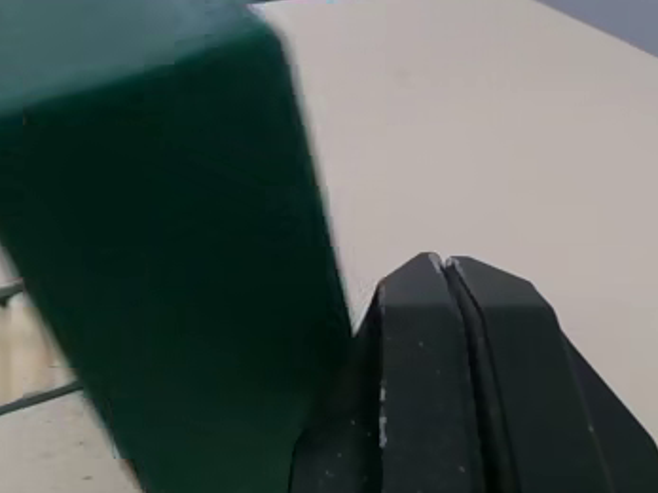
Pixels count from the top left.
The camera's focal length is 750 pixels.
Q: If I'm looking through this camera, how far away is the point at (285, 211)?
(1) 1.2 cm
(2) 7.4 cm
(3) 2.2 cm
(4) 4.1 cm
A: 2
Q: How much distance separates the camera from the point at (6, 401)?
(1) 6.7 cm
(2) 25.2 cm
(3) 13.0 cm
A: 2
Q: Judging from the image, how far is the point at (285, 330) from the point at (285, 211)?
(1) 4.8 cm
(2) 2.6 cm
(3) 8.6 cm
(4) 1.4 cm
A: 4
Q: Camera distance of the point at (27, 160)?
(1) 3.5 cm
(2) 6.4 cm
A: 2
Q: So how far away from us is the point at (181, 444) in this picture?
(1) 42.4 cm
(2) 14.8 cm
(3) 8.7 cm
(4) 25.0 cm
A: 3
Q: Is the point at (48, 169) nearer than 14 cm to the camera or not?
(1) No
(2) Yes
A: 2
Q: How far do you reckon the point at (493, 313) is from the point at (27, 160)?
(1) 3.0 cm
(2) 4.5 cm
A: 2
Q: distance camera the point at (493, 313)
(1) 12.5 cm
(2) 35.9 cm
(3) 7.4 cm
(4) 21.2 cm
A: 3
